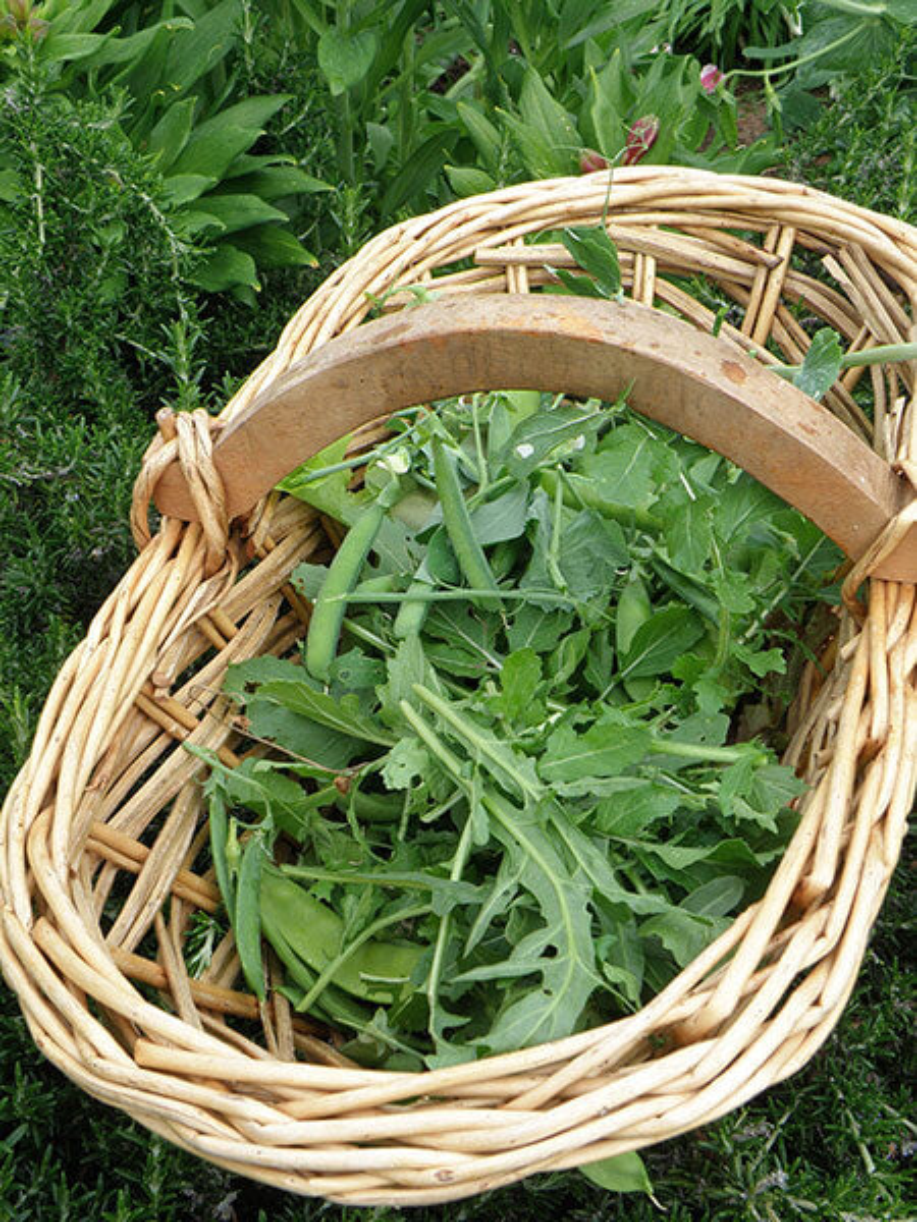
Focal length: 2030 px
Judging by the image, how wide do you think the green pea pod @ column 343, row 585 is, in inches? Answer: 0.5
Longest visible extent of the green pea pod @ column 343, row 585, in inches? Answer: 3.3
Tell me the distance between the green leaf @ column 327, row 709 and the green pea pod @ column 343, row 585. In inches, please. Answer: 2.2
